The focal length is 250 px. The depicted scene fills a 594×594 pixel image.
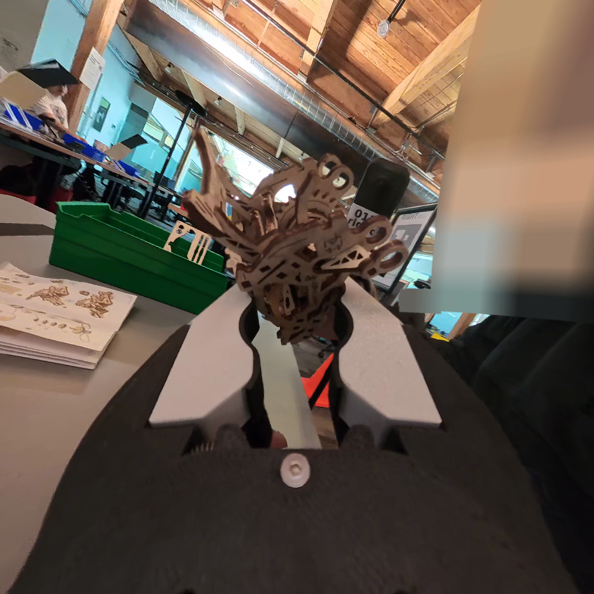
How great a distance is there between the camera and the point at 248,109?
12.494ft

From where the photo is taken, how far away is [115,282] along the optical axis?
0.449 m

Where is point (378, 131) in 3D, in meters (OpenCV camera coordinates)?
(1.305, -2.632, 3.974)

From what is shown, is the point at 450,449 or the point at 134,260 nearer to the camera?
the point at 450,449

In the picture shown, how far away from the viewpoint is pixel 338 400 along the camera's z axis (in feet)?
0.236

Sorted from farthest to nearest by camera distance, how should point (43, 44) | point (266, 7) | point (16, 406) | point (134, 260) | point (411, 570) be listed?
point (43, 44), point (266, 7), point (134, 260), point (16, 406), point (411, 570)

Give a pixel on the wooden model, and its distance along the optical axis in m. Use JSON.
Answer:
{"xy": [289, 257], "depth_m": 0.097}

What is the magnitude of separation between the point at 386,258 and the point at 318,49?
151.63 inches

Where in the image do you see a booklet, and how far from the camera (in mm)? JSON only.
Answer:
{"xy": [58, 308], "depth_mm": 312}

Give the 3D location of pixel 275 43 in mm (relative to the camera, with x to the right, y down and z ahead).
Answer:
(-296, -3483, 3428)

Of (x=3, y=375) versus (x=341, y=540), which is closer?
(x=341, y=540)

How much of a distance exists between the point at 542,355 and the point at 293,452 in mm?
329

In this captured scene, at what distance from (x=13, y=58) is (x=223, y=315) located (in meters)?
7.680

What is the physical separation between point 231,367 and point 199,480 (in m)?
0.031

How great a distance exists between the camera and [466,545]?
40mm

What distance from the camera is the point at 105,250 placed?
0.423m

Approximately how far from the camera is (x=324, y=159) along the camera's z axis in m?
0.110

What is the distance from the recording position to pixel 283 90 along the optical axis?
10.893ft

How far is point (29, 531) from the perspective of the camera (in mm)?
143
